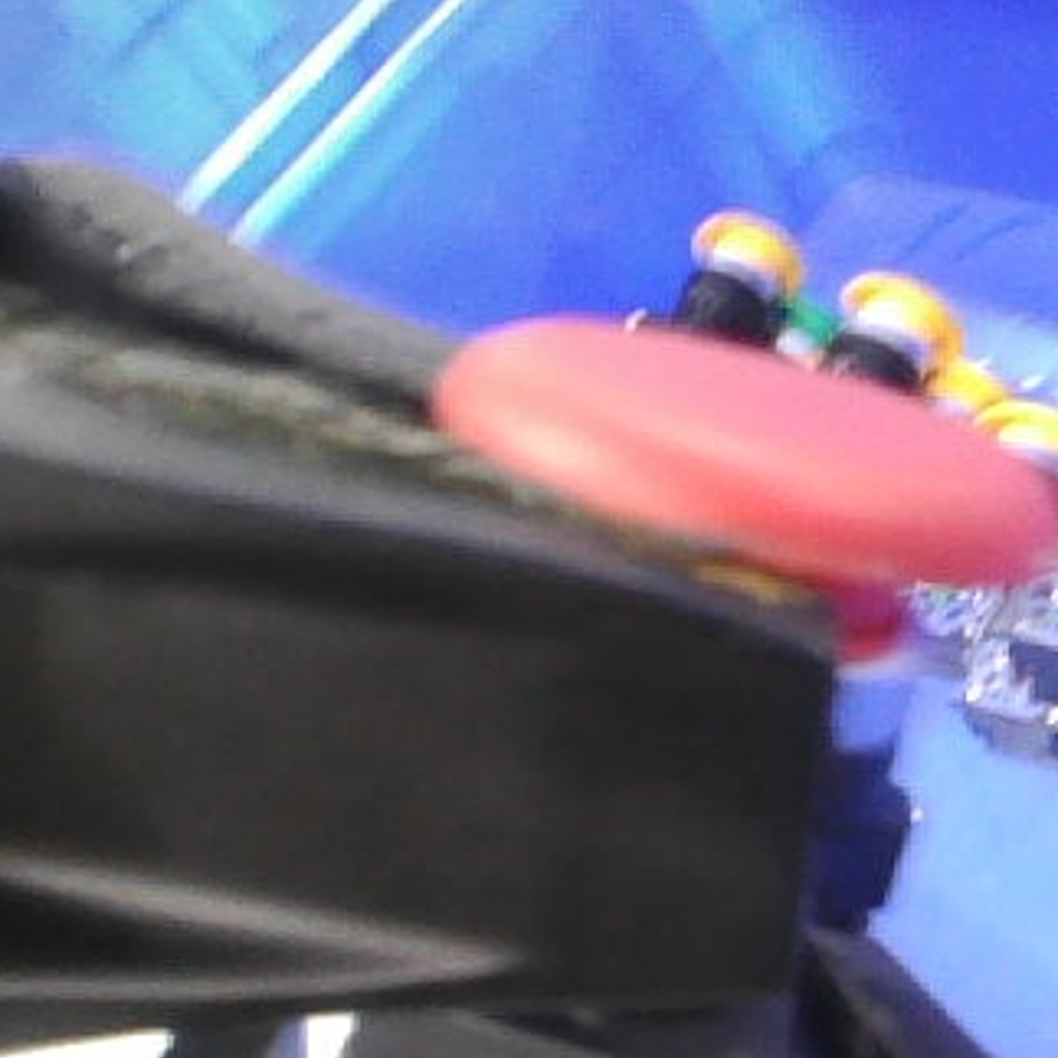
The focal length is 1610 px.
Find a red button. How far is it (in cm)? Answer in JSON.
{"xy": [673, 430], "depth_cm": 8.5}
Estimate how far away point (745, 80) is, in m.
0.566
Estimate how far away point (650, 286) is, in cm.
57.5
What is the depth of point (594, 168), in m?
0.544
